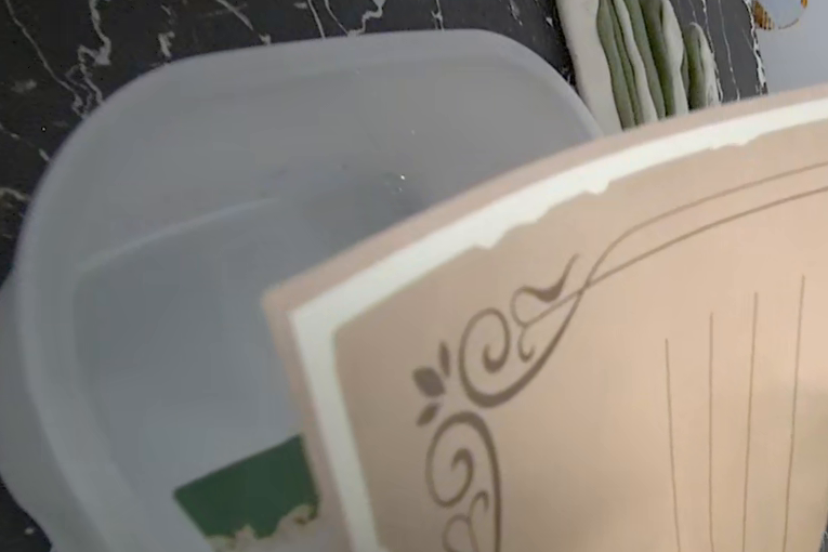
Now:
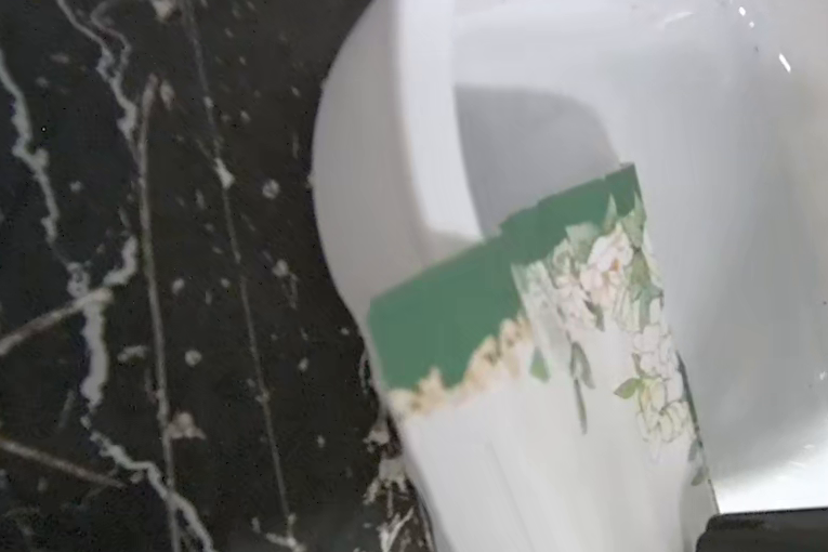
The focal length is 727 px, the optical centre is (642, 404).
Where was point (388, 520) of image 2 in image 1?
out of view
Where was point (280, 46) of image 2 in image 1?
out of view
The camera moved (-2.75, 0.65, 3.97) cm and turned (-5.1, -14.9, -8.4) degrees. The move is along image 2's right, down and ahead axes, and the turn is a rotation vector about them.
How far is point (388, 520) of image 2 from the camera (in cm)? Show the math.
In image 1: out of view, so can't triangulate
Estimated depth ≈ 13.5 cm
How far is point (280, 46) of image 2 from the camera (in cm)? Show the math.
In image 1: out of view, so can't triangulate
Estimated depth ≈ 11.9 cm
